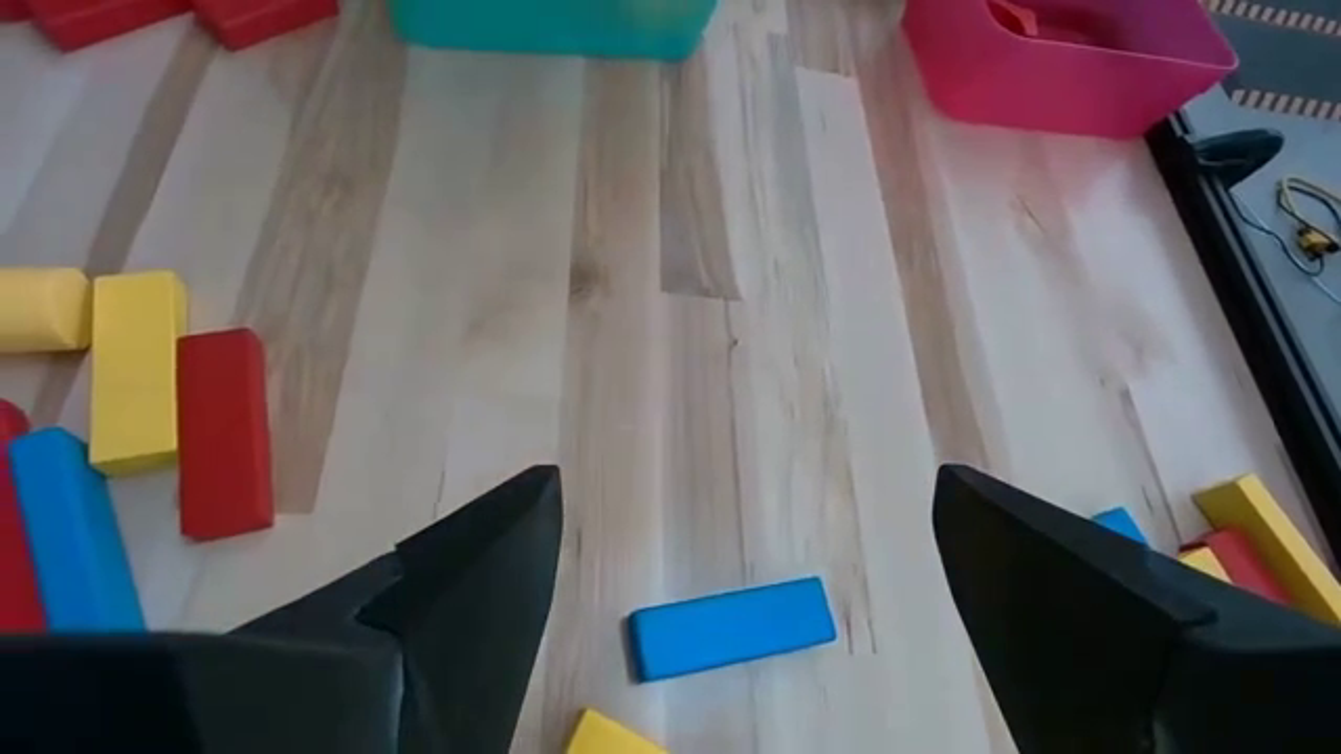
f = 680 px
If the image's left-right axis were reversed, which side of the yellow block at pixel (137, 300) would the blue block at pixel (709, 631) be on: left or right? Left.
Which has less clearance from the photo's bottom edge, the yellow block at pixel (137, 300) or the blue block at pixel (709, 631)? The blue block.
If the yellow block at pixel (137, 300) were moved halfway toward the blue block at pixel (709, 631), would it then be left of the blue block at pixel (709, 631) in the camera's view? Yes.
